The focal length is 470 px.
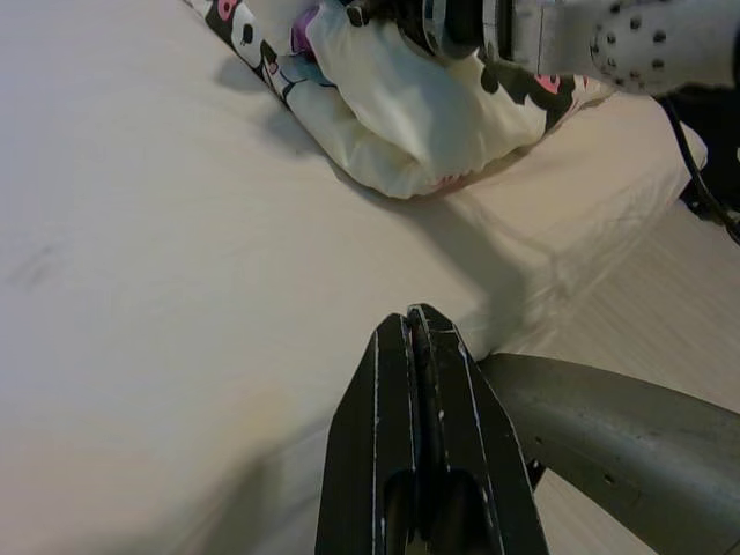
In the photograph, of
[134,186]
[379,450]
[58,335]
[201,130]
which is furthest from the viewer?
[201,130]

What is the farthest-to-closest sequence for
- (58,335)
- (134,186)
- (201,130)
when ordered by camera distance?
(201,130) > (134,186) > (58,335)

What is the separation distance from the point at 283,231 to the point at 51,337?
5.51 inches

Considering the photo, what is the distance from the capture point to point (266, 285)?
0.910 feet

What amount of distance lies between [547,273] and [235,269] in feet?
0.843

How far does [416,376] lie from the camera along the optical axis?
86 millimetres

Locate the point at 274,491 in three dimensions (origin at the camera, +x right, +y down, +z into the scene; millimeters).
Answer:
(-50, 105, 230)

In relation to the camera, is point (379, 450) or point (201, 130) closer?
point (379, 450)

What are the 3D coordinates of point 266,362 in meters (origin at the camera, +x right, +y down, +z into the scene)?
(-0.058, 0.045, 0.250)

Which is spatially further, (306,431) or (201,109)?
(201,109)

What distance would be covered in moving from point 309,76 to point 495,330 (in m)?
0.245

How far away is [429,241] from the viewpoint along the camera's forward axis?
354mm

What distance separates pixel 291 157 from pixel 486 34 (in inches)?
6.46

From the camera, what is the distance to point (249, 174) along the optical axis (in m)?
0.331

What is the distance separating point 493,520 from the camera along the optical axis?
0.201 ft

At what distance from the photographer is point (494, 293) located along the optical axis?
1.161ft

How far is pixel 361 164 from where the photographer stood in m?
0.340

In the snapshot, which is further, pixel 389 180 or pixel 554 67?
pixel 389 180

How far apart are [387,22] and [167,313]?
0.221 m

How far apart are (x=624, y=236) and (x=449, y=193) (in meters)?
0.240

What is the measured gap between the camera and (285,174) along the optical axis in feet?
1.128

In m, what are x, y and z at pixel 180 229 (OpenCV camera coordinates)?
(-0.116, -0.029, 0.280)

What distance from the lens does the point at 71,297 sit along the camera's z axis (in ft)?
0.760
